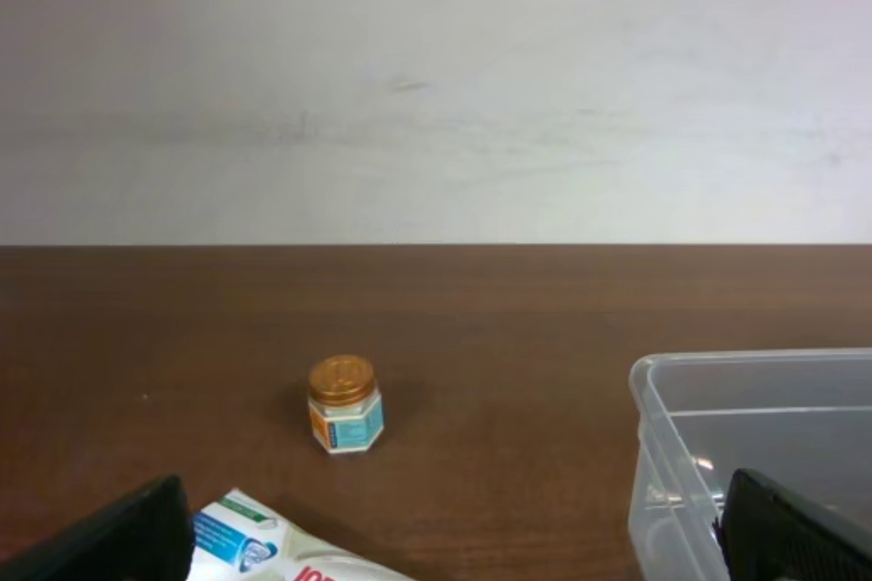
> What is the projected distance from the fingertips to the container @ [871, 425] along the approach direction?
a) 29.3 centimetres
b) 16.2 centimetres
b
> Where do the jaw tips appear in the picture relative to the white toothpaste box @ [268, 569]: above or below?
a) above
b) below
a
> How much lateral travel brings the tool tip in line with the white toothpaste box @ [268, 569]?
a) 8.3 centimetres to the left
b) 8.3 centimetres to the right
a
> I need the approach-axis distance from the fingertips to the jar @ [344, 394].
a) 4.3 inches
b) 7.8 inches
b
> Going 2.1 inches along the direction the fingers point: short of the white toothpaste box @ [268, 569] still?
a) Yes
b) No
a
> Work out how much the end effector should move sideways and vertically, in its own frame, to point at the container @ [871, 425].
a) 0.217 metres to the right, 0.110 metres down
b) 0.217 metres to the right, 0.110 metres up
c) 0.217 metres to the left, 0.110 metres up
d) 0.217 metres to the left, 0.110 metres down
a
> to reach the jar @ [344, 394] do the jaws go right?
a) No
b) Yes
a
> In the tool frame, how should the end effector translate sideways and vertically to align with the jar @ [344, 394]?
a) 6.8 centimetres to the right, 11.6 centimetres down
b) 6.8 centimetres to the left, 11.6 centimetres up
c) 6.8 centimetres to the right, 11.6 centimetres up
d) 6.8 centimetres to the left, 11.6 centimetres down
d
